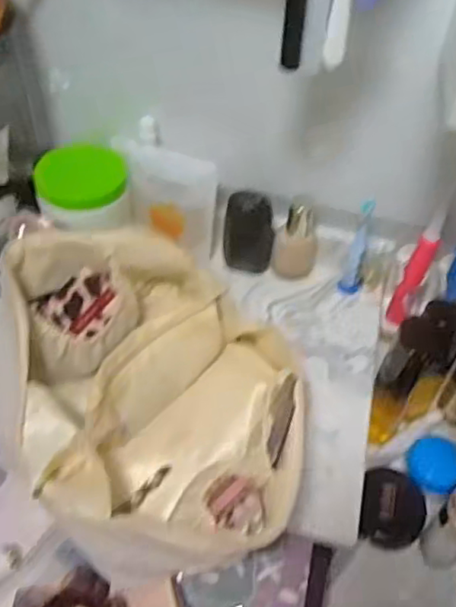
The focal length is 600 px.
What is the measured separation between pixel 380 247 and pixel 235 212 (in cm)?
15.9

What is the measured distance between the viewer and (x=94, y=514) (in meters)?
0.45

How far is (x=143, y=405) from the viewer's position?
1.790ft

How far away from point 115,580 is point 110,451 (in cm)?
9.5

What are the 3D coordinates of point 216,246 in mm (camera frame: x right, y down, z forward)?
(-12, -63, 655)

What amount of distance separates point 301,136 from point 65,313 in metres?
0.28

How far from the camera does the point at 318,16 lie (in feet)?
1.30

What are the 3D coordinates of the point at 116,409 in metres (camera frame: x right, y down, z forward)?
(-0.094, 0.089, 0.528)

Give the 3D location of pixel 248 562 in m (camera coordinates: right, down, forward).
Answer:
(0.017, 0.210, 0.519)

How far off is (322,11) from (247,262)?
31.5cm

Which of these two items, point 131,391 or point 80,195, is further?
point 80,195

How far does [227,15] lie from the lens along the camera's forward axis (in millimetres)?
502

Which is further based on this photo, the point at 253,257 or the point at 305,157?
the point at 253,257

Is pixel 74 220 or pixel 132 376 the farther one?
pixel 74 220

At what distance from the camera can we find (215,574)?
0.52 metres

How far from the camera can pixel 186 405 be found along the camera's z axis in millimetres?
568

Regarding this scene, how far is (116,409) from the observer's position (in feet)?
1.73

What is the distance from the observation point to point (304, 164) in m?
0.58

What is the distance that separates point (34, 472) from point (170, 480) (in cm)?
10.7

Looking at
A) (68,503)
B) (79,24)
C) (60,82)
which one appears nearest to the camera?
(68,503)

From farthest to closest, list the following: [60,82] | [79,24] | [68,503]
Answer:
[60,82], [79,24], [68,503]

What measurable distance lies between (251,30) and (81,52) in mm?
174

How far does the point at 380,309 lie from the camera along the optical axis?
26.76 inches
